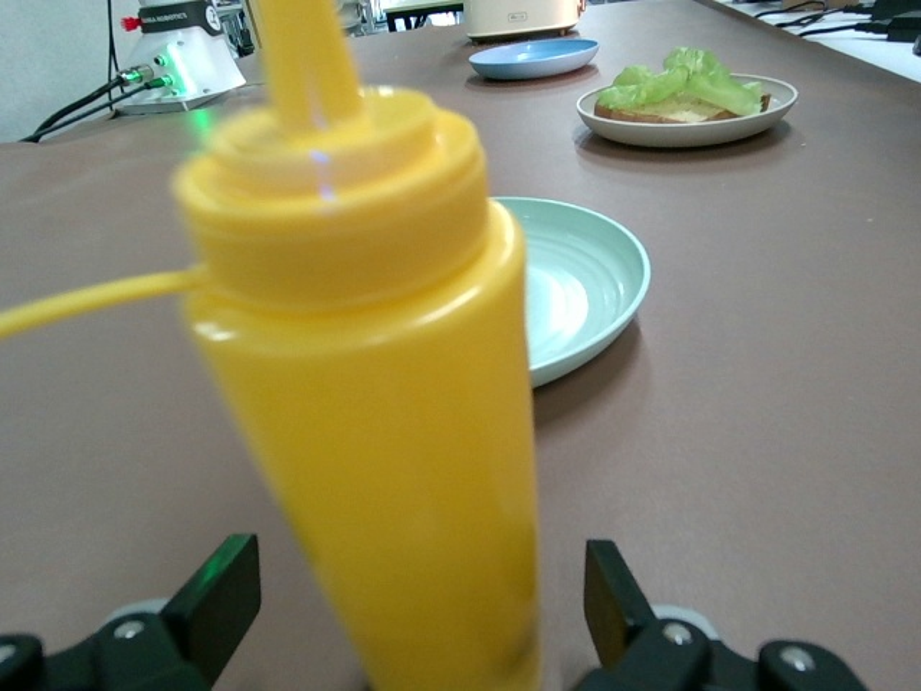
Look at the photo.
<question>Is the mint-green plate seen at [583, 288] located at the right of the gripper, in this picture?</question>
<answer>yes</answer>
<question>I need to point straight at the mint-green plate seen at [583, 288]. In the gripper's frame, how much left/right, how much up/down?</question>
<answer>7.7 centimetres to the right, then 7.5 centimetres up</answer>
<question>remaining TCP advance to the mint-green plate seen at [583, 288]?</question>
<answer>14.9 centimetres</answer>
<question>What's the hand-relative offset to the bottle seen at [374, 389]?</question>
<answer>0.0 centimetres to the left, then 6.6 centimetres up, then 9.4 centimetres back</answer>
